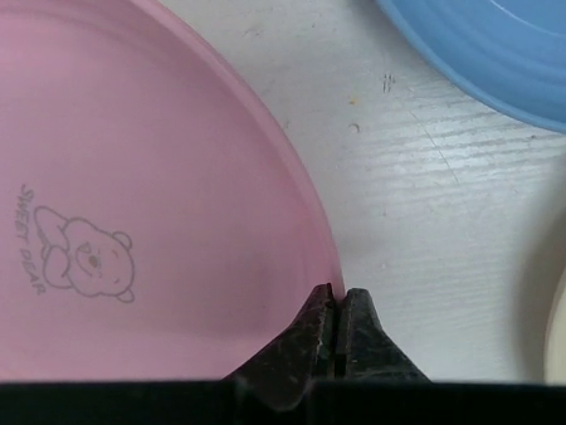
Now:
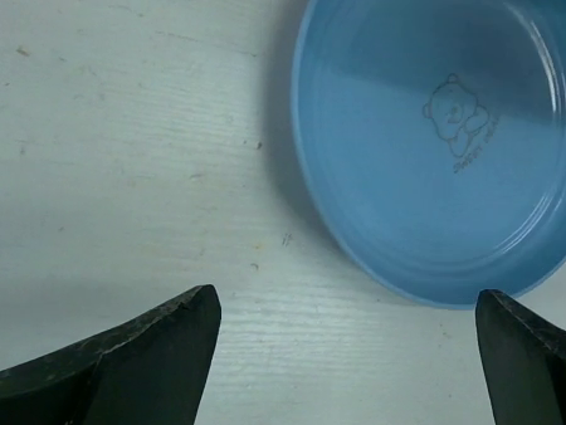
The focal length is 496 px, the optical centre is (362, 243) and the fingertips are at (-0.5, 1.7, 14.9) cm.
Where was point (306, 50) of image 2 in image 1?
out of view
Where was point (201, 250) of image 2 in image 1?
[285, 123]
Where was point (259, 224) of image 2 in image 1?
[347, 72]
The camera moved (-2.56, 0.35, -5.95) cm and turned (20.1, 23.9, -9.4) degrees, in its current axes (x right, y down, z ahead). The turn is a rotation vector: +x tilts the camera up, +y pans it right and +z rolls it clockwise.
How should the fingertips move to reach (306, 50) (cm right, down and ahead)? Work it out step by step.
Same point in image 1: out of view, so can't triangulate
Estimated depth: about 20.6 cm
Right of the camera = (x - centre x) * depth / focal length = (306 - 362) * 20.6 / 496 = -2.3 cm
Down from the camera = (y - centre y) * depth / focal length = (50 - 243) * 20.6 / 496 = -8.0 cm
From the fingertips = (right, down, depth) - fingertips = (-2.3, -8.0, 20.6) - (-0.5, 1.7, 14.9) = (-1.8, -9.7, 5.7) cm
Between the fingers? no
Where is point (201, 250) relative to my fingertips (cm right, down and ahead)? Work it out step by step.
Same point in image 1: (285, 123)
Lens distortion: small
With the camera's turn undone = (285, 123) rotated by (-20.1, -23.9, 9.4) degrees = (58, 265)
Shift in x = 58 - 201 = -143 px
Pixels from centre = 58 - 362 = -304 px
Depth = (focal length * move right - pixels from centre * move ahead) / shift = (496 * (-2.56) - (-304) * (-5.95)) / (-143) = (-1269.76 - 1808.8) / (-143) = -3078.56 / (-143) = 21.5 cm
Right of the camera = (x - centre x) * depth / focal length = (201 - 362) * 21.5 / 496 = -7.0 cm
Down from the camera = (y - centre y) * depth / focal length = (250 - 243) * 21.5 / 496 = 0.3 cm
From the fingertips = (right, down, depth) - fingertips = (-7.0, 0.3, 21.5) - (-0.5, 1.7, 14.9) = (-6.5, -1.4, 6.6) cm
Between the fingers? no
